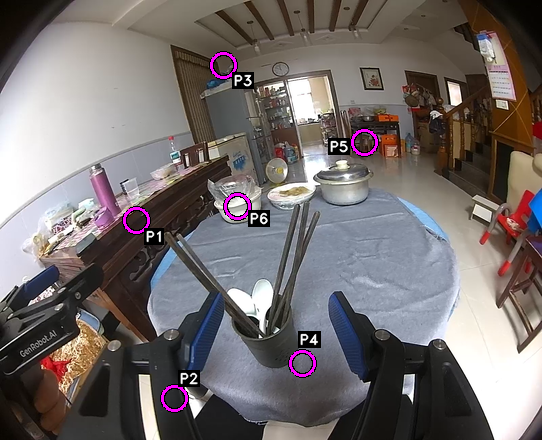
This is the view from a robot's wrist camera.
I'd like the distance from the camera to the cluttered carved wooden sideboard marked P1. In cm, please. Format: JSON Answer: {"answer_cm": 53.1}
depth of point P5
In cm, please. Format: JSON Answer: {"answer_cm": 382.5}
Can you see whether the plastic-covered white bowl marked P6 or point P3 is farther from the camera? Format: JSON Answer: {"answer": "point P3"}
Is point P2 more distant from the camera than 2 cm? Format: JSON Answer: {"answer": true}
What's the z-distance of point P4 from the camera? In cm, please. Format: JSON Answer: {"answer_cm": 27.7}
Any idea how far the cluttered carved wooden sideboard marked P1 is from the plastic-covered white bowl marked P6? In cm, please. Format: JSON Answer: {"answer_cm": 34.5}
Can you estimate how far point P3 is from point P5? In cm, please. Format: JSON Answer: {"answer_cm": 342.0}
